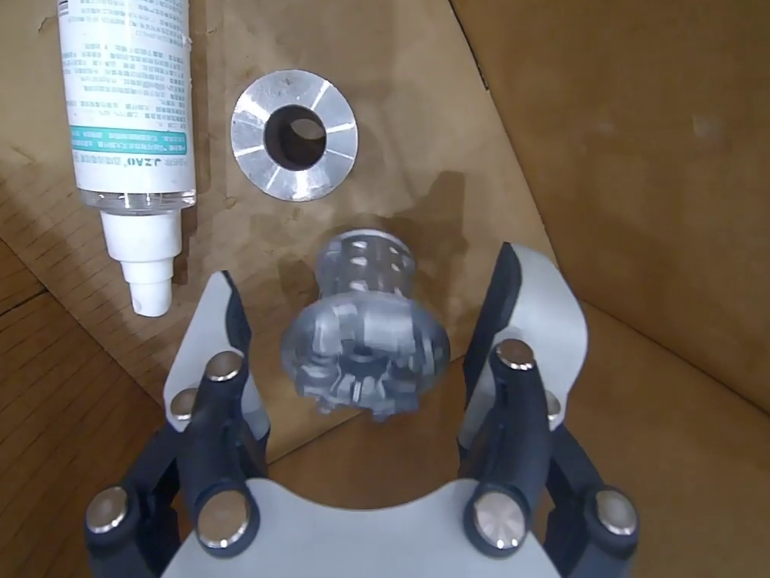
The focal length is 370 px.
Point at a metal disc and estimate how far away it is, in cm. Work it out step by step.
Pixel: (296, 164)
Opposite edges: (247, 88), (341, 182)
Size in the image = sqrt((341 - 247)^2 + (182 - 88)^2) = 133 px
Real size ≈ 4.9 cm
Distance = focal length * real size / size in the image = 370 * 4.9 / 133 = 13.6 cm
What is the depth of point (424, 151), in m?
0.165
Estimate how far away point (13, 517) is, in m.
0.105
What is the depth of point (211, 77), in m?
0.144
